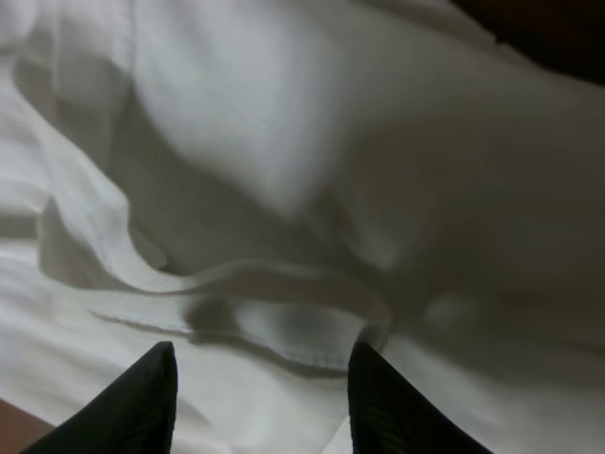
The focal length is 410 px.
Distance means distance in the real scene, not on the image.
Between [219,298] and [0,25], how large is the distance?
0.316 feet

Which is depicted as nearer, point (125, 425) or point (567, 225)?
point (125, 425)

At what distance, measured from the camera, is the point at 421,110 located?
0.097 m

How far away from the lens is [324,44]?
9.3cm

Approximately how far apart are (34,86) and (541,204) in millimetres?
131

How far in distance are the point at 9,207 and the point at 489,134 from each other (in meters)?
0.149

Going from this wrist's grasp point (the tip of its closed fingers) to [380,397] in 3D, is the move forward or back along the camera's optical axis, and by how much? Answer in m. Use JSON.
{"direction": "back", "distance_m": 0.021}

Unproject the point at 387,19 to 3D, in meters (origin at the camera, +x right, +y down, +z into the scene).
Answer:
(0.019, -0.047, 0.094)

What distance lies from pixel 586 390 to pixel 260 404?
9.1cm

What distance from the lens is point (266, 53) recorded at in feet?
0.313

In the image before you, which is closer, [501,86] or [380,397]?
[380,397]

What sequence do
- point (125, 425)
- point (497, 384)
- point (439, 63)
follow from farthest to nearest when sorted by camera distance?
point (497, 384)
point (439, 63)
point (125, 425)

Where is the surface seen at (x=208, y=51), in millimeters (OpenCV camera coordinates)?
(-23, -43, 98)

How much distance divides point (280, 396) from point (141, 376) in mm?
68

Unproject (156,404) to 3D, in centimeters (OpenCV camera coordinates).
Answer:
(-2.8, 3.4, 7.6)

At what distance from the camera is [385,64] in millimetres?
94

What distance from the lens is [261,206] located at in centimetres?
11.1

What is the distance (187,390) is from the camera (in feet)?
0.458

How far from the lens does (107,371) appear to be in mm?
152

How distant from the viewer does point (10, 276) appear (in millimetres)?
140

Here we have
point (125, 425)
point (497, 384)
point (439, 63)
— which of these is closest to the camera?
point (125, 425)

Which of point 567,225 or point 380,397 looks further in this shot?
point 567,225

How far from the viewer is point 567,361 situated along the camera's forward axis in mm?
111

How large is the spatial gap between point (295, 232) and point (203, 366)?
5.5cm

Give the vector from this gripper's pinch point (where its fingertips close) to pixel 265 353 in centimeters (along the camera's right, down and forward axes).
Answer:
(-0.2, 0.3, 2.6)

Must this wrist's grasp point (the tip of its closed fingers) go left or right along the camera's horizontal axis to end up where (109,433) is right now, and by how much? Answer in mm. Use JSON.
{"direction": "left", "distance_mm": 18}

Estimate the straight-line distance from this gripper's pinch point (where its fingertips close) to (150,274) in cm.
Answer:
4.3
